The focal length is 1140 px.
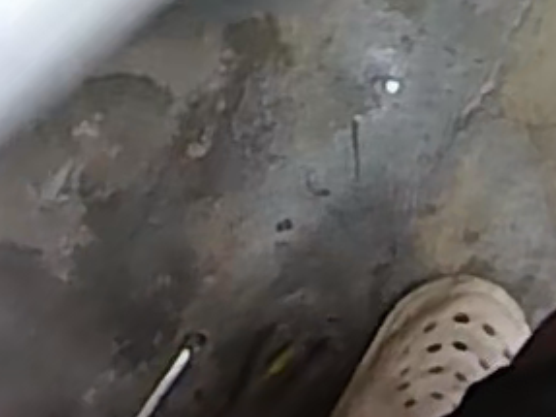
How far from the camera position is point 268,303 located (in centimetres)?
88.8

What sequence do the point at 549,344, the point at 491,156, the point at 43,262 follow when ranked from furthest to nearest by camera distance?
1. the point at 491,156
2. the point at 43,262
3. the point at 549,344

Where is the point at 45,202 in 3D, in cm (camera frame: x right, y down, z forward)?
(-17.7, -0.5, 85.9)

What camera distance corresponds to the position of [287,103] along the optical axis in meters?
0.902

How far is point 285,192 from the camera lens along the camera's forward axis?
90.0 centimetres

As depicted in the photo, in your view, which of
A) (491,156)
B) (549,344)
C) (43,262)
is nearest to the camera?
(549,344)

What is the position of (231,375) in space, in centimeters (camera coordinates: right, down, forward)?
(-3.6, 12.8, 88.0)

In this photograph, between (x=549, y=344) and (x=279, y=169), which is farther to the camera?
(x=279, y=169)

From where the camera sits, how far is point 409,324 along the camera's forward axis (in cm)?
88.6

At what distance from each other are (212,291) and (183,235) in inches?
1.92

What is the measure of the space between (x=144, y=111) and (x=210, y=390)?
22.1 cm

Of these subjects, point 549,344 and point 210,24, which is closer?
point 549,344

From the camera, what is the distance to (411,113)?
0.922 meters

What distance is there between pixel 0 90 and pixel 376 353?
489mm

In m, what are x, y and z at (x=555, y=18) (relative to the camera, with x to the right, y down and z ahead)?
(0.220, -0.152, 0.952)

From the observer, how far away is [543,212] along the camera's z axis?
37.34 inches

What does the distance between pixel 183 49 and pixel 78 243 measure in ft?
0.561

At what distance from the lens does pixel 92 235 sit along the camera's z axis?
86.7 cm

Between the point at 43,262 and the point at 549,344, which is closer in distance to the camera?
the point at 549,344

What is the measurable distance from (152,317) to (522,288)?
0.298 meters

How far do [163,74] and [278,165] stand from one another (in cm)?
11.4

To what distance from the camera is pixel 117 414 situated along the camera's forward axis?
866 mm

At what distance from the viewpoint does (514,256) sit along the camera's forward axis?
941 mm
